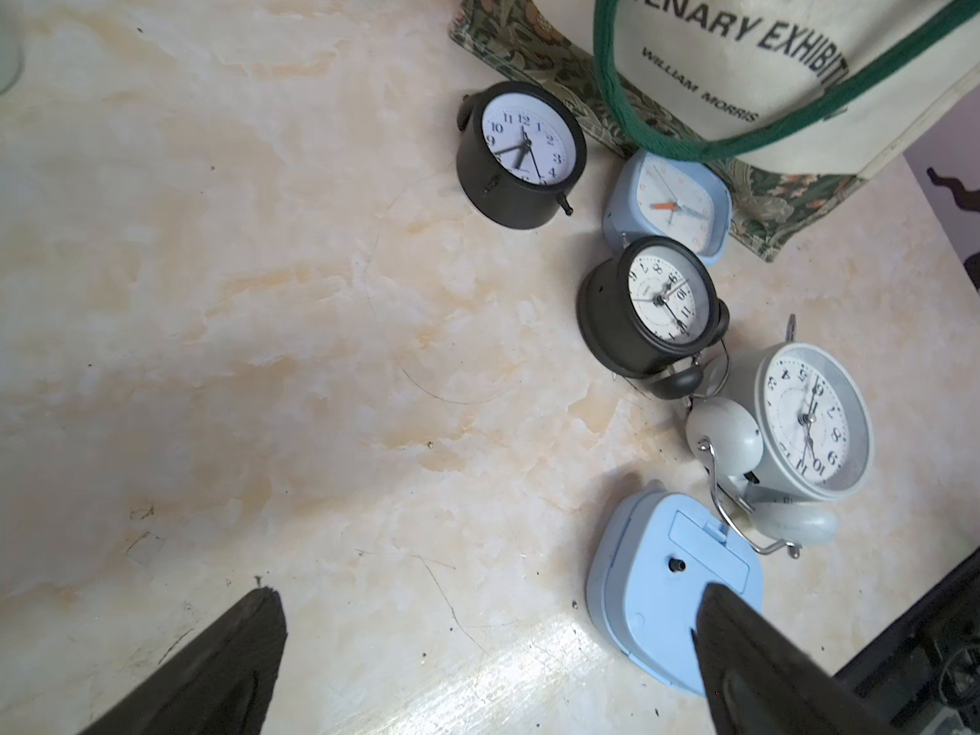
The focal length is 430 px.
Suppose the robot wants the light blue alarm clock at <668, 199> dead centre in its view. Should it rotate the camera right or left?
right
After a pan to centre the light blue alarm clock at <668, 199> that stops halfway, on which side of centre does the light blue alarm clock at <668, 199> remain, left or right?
right
